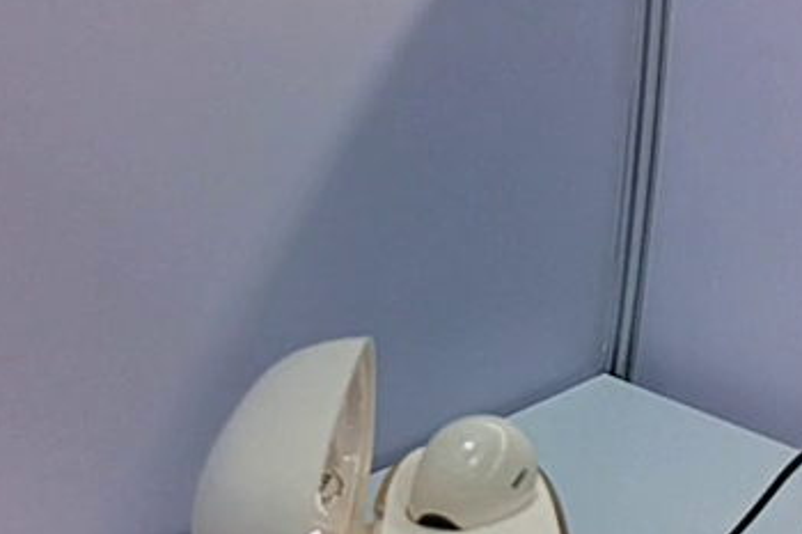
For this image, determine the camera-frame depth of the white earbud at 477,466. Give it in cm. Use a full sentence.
The distance from the camera to the white earbud at 477,466 is 8.5 centimetres.
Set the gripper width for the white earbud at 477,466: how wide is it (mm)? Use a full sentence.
Measured across, the white earbud at 477,466 comes to 13 millimetres.
